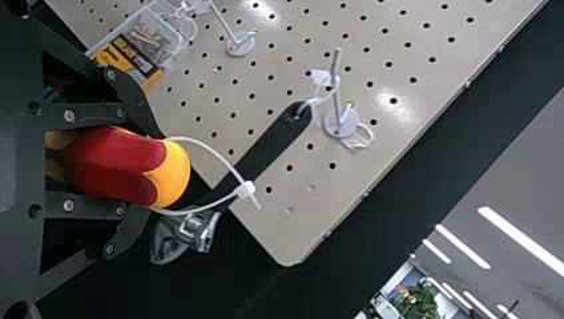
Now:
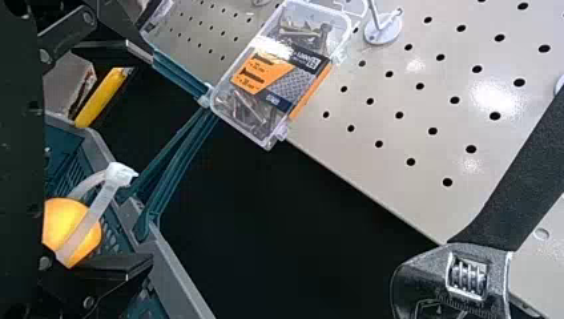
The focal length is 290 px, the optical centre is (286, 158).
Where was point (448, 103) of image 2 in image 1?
[266, 113]
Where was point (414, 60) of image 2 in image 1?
[254, 75]
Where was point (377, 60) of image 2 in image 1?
[229, 68]
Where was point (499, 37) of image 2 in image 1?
[308, 73]
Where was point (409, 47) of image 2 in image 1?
[253, 63]
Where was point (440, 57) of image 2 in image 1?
[271, 77]
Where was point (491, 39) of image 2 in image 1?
[303, 73]
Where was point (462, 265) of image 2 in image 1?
[192, 218]
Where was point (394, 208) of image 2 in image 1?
[212, 183]
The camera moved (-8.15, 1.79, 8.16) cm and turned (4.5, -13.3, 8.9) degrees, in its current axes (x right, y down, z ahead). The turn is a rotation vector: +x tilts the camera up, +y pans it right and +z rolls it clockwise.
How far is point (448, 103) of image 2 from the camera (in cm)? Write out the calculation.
Match in image 1: (266, 113)
Lens distortion: small
With the camera's turn undone = (266, 113) rotated by (-4.5, 13.3, -8.9) degrees = (328, 134)
Parallax in x = 328 − 448 = -120 px
Pixels from centre = 328 − 286 = 42 px
Depth = (focal length × move right − pixels from centre × move ahead) ÷ parallax = (290 × (-8.15) − 42 × 8.16) ÷ (-120) = (-2363.5 − 342.72) ÷ (-120) = -2706.22 ÷ (-120) = 22.6 cm
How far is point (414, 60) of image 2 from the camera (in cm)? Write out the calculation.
Match in image 1: (254, 75)
Lens distortion: small
With the camera's turn undone = (254, 75) rotated by (-4.5, 13.3, -8.9) degrees = (311, 100)
Parallax in x = 311 − 414 = -103 px
Pixels from centre = 311 − 286 = 25 px
Depth = (focal length × move right − pixels from centre × move ahead) ÷ parallax = (290 × (-8.15) − 25 × 8.16) ÷ (-103) = (-2363.5 − 204) ÷ (-103) = -2567.5 ÷ (-103) = 24.9 cm
